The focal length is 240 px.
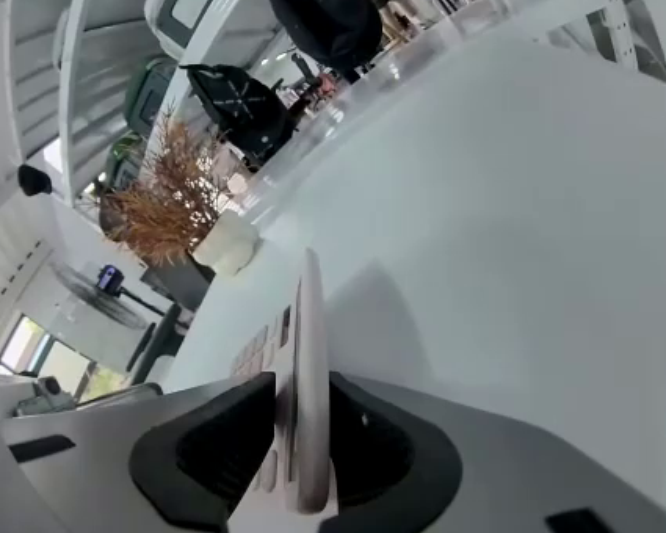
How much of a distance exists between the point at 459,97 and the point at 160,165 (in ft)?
1.252

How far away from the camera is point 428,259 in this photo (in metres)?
0.135

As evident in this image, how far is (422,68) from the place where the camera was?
0.416 metres

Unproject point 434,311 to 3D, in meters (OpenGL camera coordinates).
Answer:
(0.051, -0.022, -0.115)

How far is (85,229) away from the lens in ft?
8.913

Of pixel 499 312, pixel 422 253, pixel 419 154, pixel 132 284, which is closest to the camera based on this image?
pixel 499 312

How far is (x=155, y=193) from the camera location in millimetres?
262

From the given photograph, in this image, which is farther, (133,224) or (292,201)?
(292,201)

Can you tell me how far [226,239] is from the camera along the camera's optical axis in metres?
0.346

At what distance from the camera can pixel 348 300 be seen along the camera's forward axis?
0.535 feet

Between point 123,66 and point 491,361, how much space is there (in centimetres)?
133.2

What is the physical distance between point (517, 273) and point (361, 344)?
3.43 inches

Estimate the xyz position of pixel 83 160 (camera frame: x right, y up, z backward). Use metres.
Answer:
(-1.162, 0.508, -0.697)

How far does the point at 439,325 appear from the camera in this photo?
0.356 feet

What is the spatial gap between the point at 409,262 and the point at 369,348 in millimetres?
57

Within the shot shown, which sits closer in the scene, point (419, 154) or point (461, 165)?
point (461, 165)

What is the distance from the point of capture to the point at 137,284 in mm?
3027

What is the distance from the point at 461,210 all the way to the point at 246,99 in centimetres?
48.8

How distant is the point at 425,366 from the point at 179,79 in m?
0.697

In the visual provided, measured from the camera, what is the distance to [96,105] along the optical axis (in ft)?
1.849

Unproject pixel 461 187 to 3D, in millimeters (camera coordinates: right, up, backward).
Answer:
(86, 51, -146)

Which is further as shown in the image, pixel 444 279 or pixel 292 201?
pixel 292 201

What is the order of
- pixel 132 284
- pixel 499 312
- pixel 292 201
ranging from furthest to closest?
pixel 132 284 → pixel 292 201 → pixel 499 312
